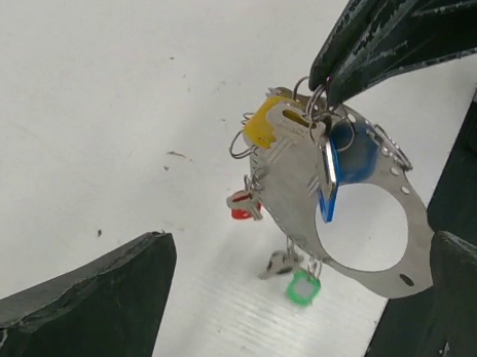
Estimate the straight-line distance from the gripper tips to the small green plastic tag.
A. 249 mm B. 126 mm
=> A.
